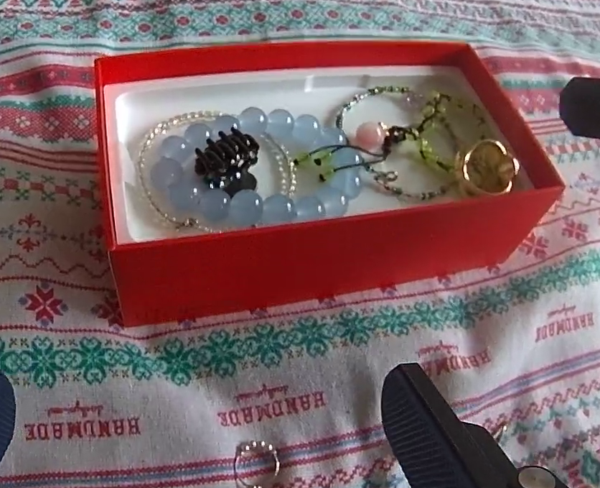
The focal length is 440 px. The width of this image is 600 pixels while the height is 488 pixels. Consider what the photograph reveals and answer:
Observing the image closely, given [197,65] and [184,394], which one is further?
[197,65]

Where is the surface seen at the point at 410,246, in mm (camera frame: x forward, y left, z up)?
(201, -43, -1)

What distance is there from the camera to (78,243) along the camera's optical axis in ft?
0.667

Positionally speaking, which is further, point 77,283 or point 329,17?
point 329,17

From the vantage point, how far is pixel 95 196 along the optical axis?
0.725 ft

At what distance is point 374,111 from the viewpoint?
0.233m

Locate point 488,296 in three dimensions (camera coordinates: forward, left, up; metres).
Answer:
(0.232, -0.087, -0.024)

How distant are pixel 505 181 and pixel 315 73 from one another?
0.096 meters

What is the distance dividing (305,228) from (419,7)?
249 millimetres

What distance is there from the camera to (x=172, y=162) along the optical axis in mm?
188

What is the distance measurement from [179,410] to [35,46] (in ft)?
0.644

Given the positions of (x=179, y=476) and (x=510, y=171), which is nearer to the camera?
(x=179, y=476)

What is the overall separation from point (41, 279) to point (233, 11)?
190mm

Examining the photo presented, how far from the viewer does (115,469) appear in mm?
163

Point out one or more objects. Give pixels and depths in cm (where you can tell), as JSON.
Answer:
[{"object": "red box", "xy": [316, 255], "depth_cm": 18.5}, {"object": "blue bead bracelet", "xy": [237, 183]}, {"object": "small earring", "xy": [257, 485], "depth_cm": 17.6}]

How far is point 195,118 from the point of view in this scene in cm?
21.0

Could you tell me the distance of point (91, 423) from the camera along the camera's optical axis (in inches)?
6.59

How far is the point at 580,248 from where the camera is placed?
247 millimetres
